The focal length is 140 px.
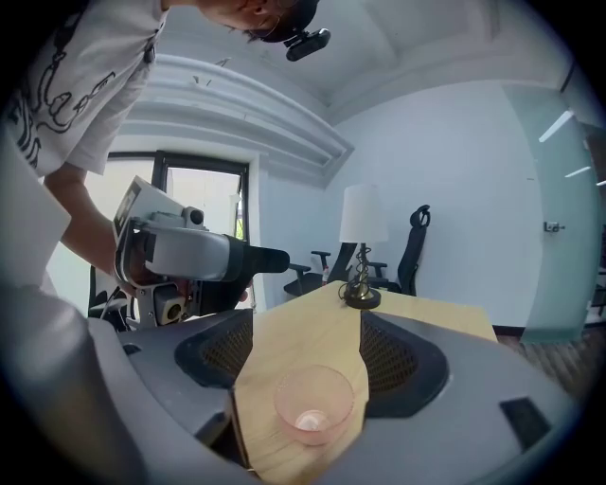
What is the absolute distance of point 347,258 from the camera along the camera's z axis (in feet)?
3.88

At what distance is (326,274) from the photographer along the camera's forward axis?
1.33 metres

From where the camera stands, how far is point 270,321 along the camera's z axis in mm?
354

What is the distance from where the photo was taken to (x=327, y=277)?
1.33m

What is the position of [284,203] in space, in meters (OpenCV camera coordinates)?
(-0.216, -0.432, 1.541)

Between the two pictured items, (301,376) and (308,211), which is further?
(308,211)

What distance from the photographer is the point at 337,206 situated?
179.3cm

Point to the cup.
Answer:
(313, 403)

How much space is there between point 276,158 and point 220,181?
661mm

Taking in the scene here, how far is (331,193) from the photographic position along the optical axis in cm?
185.2

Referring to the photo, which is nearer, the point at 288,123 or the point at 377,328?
the point at 377,328

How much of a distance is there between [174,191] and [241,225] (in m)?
0.79

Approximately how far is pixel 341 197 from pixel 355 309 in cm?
158.1

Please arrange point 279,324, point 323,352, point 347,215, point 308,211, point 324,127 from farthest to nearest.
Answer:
point 308,211
point 324,127
point 347,215
point 279,324
point 323,352

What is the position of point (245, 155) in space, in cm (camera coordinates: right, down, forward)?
(-59.5, -88.1, 127.7)

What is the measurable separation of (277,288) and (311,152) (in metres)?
1.68

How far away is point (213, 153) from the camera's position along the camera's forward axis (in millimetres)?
1149

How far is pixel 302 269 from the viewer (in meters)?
1.14
